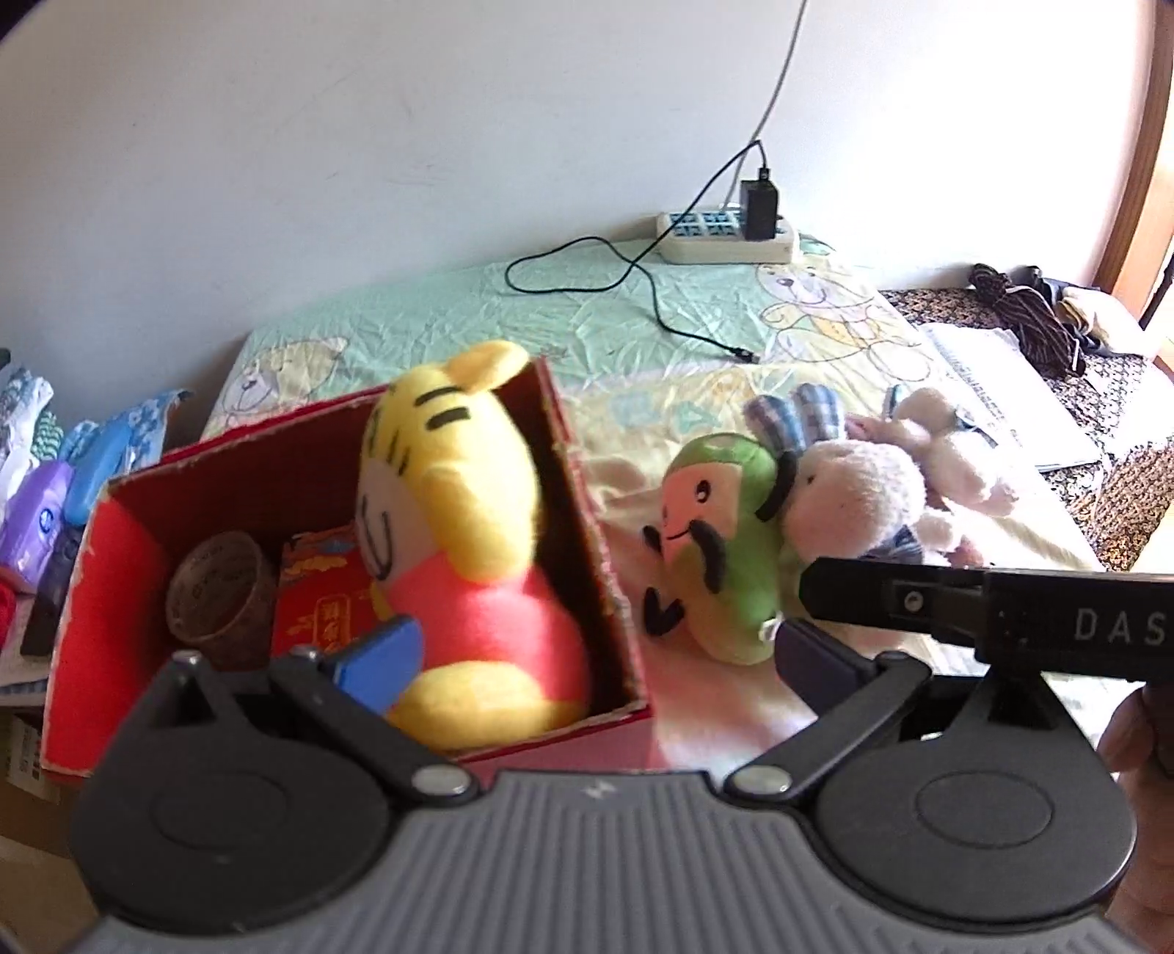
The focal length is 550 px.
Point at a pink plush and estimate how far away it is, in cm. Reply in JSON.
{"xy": [954, 462], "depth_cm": 28.0}
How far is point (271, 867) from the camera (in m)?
0.04
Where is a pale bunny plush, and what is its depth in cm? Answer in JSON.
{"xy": [858, 498], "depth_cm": 24.2}
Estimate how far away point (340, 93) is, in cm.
42.0
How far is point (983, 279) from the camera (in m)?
0.76
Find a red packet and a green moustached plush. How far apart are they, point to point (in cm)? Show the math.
Red packet: pixel (322, 594), depth ≈ 28.0 cm
Green moustached plush: pixel (719, 543), depth ≈ 24.8 cm
Offset across the image ≈ 21.8 cm
Depth offset = 28.0 - 24.8 = 3.2 cm
Distance = √(offset across the image² + depth offset²) = √(21.8² + 3.2²) = 22.0 cm
